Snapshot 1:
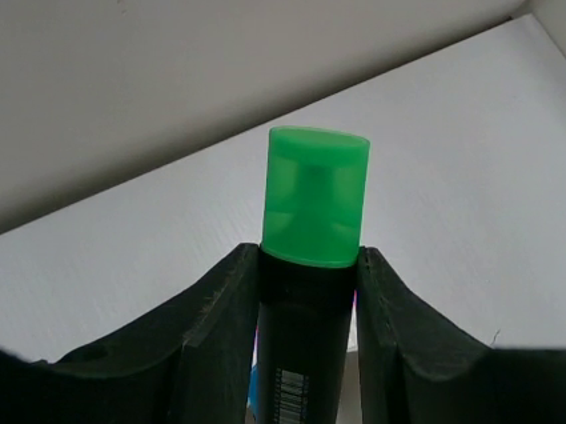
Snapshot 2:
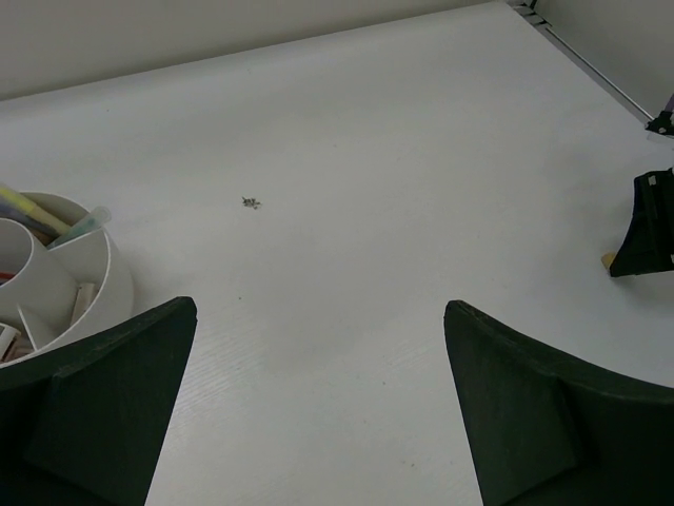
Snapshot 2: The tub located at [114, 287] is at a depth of 326 mm.
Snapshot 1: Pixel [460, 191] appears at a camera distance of 343 mm.
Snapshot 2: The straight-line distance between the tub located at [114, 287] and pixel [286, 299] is 158 mm.
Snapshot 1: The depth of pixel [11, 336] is 282 mm.
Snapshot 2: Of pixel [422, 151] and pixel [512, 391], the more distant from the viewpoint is pixel [422, 151].
